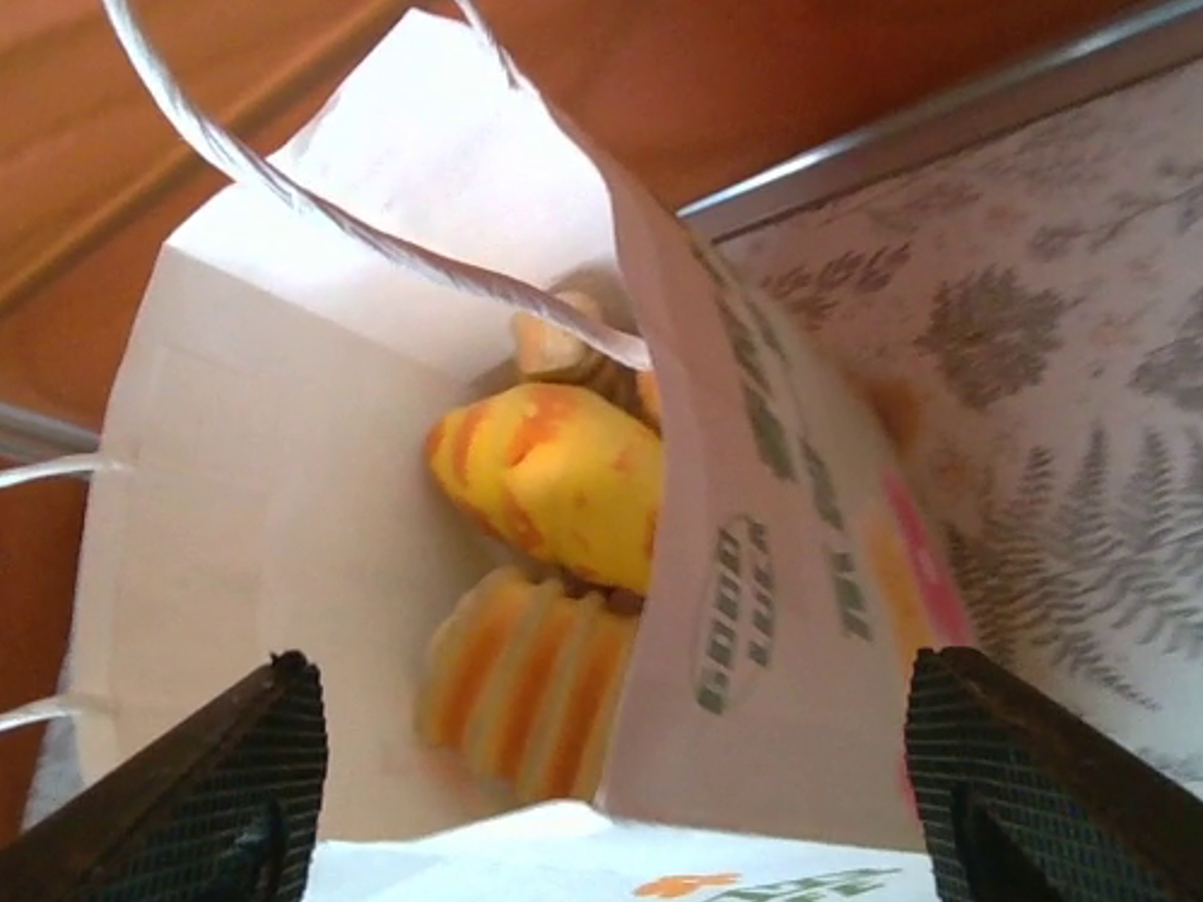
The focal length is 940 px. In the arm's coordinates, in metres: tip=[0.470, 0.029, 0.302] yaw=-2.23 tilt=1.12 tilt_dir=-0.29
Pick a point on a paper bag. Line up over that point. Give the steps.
Paper bag: at (285, 452)
Going straight down, the gripper lands at: (1173, 844)
Gap right in the image ≈ -0.180 m
Gap up in the image ≈ 0.110 m
Image right, in the arm's axes = (cos(yaw), sin(yaw)) = (cos(-2.23), sin(-2.23)) = (-0.612, -0.790)
Image up, in the arm's axes = (-sin(yaw), cos(yaw)) = (0.790, -0.612)
Move = gap right · image right + gap up · image up = -0.180 · (-0.612, -0.790) + 0.110 · (0.790, -0.612) = (0.197, 0.075) m
Goal = tip + move = (0.470, 0.029) + (0.197, 0.075) = (0.667, 0.104) m
Length of the move = √(0.197² + 0.075²) = 0.211 m
Lined up before the move (within 0.02 m)? 0.211 ≥ 0.02, so no
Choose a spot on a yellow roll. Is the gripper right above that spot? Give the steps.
Yellow roll: at (560, 485)
Going straight down, the gripper lands at: (1173, 844)
Gap right in the image ≈ -0.106 m
Gap up in the image ≈ 0.093 m
Image right, in the arm's axes = (cos(yaw), sin(yaw)) = (cos(-2.23), sin(-2.23)) = (-0.612, -0.790)
Image up, in the arm's axes = (-sin(yaw), cos(yaw)) = (0.790, -0.612)
Move = gap right · image right + gap up · image up = -0.106 · (-0.612, -0.790) + 0.093 · (0.790, -0.612) = (0.138, 0.027) m
Goal = tip + move = (0.470, 0.029) + (0.138, 0.027) = (0.608, 0.056) m
Length of the move = √(0.138² + 0.027²) = 0.141 m
Lined up (within 0.02 m)? 0.141 ≥ 0.02, so no
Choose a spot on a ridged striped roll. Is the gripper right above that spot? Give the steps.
Ridged striped roll: at (526, 678)
Going straight down, the gripper lands at: (1173, 844)
Gap right in the image ≈ -0.133 m
Gap up in the image ≈ 0.044 m
Image right, in the arm's axes = (cos(yaw), sin(yaw)) = (cos(-2.23), sin(-2.23)) = (-0.612, -0.790)
Image up, in the arm's axes = (-sin(yaw), cos(yaw)) = (0.790, -0.612)
Move = gap right · image right + gap up · image up = -0.133 · (-0.612, -0.790) + 0.044 · (0.790, -0.612) = (0.116, 0.078) m
Goal = tip + move = (0.470, 0.029) + (0.116, 0.078) = (0.586, 0.107) m
Length of the move = √(0.116² + 0.078²) = 0.140 m
Lined up (within 0.02 m)? 0.140 ≥ 0.02, so no
